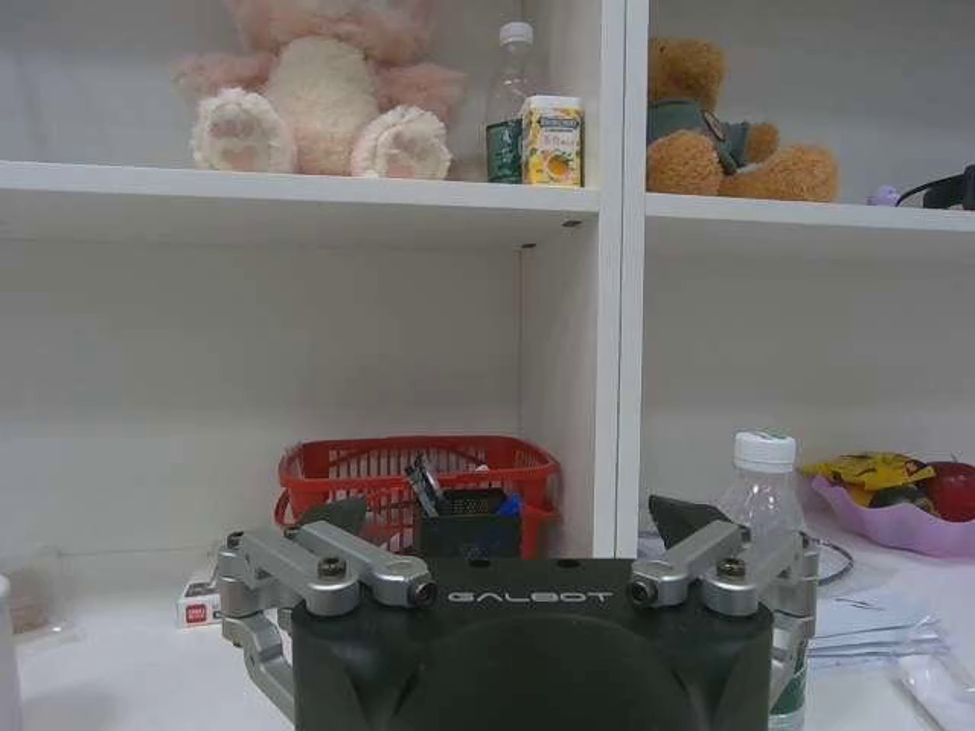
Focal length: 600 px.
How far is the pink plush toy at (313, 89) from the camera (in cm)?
51.9
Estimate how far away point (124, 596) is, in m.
0.53
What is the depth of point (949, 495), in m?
0.67
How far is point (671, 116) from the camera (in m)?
0.59
